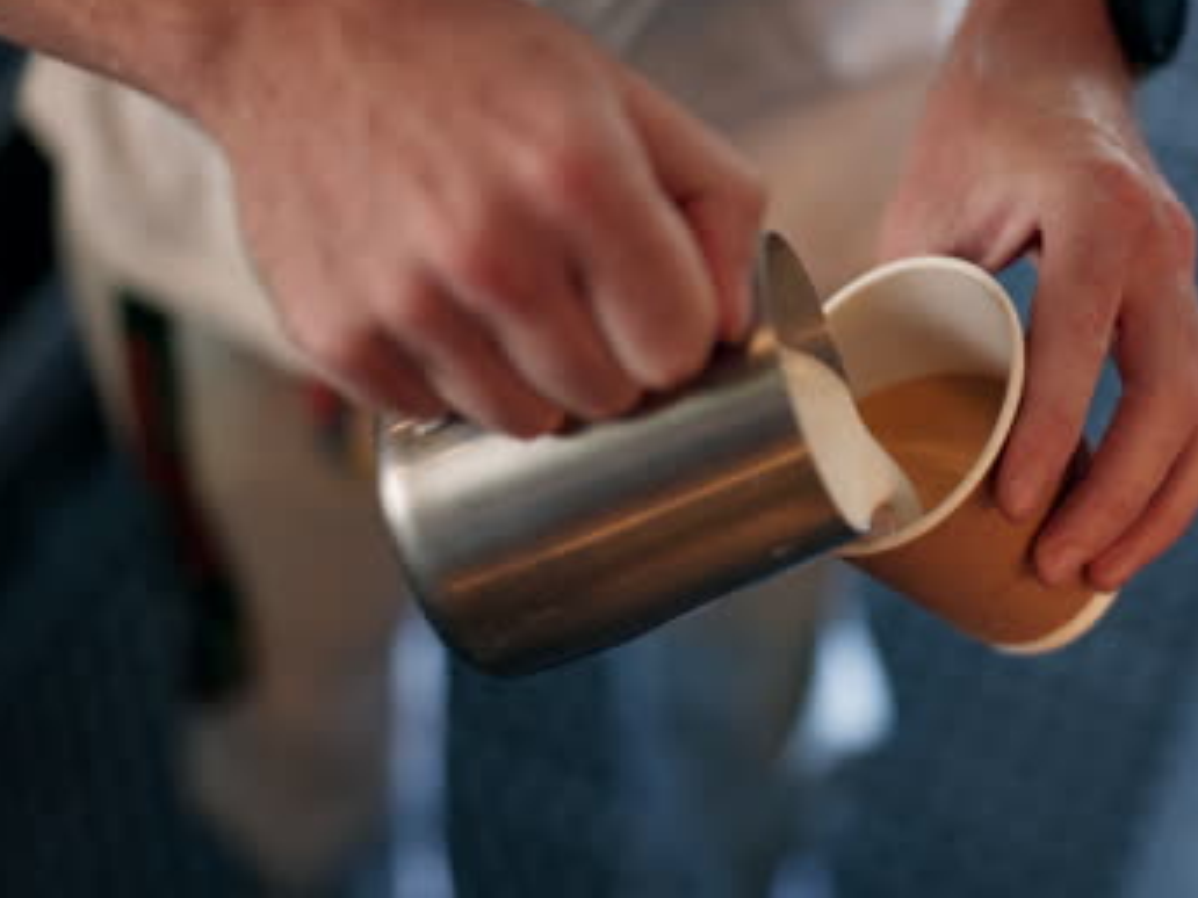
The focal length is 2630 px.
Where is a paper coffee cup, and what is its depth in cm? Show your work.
Location: (969, 516)
Edges: (903, 262), (1011, 649)
Size in pixels = sqrt((1011 - 903)^2 + (649 - 262)^2) = 402 px
Real size: about 10.5 cm
Depth = focal length * real size / size in pixels = 2630 * 10.5 / 402 = 68.7 cm
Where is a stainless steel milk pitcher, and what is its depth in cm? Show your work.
Location: (642, 499)
Edges: (412, 583), (851, 415)
Size in pixels = sqrt((851 - 412)^2 + (583 - 415)^2) = 470 px
Real size: about 10.7 cm
Depth = focal length * real size / size in pixels = 2630 * 10.7 / 470 = 59.9 cm
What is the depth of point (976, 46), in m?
0.77
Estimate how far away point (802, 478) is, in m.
0.59
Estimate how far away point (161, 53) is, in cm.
63.4
